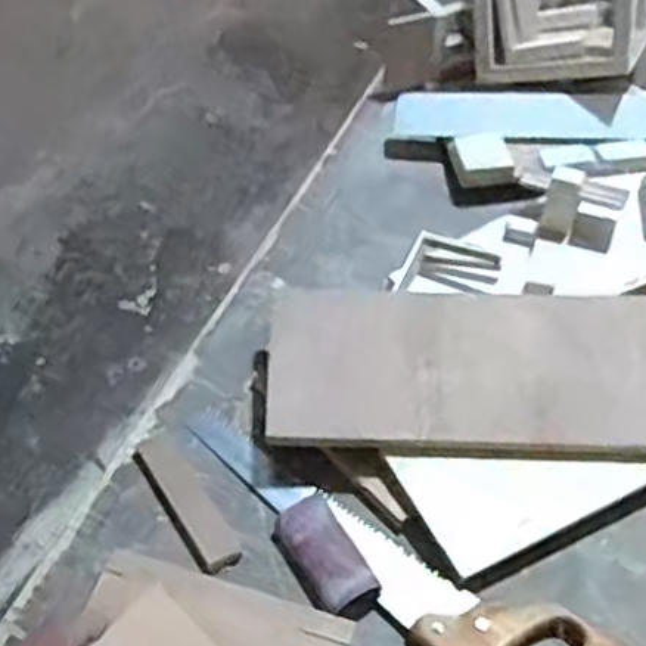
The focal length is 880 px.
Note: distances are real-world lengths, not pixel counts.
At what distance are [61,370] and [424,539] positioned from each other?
1.29m

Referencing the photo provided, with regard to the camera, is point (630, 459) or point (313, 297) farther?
point (313, 297)

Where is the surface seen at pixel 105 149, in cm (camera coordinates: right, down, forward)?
(-54.1, -42.5, 222.7)

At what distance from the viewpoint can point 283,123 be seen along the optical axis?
236.5 cm

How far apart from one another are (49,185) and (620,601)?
1.74 meters

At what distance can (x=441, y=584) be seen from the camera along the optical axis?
2.357 feet

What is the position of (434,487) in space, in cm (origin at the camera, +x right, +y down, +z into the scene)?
(9.4, 13.9, 74.1)

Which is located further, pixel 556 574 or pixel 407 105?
pixel 407 105

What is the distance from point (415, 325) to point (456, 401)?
0.294ft

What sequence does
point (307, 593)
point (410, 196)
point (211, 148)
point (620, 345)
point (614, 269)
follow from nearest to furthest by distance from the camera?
point (307, 593), point (620, 345), point (614, 269), point (410, 196), point (211, 148)

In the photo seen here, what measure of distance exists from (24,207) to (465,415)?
5.156 feet

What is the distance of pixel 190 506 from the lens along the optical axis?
2.503 ft

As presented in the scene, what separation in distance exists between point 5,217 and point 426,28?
1287mm

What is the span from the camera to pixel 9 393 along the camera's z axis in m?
1.79

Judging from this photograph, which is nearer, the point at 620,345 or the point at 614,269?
the point at 620,345

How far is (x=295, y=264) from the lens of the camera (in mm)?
961

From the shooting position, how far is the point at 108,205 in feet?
6.94

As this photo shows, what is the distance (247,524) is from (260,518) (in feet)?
0.04

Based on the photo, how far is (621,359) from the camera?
2.704 feet

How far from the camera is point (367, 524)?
0.75 m

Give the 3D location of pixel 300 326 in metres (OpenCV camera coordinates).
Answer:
(-0.022, 0.004, 0.819)

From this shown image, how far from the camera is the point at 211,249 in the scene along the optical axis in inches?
81.07

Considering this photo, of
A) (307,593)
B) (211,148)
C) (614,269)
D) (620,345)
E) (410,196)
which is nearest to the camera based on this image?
(307,593)
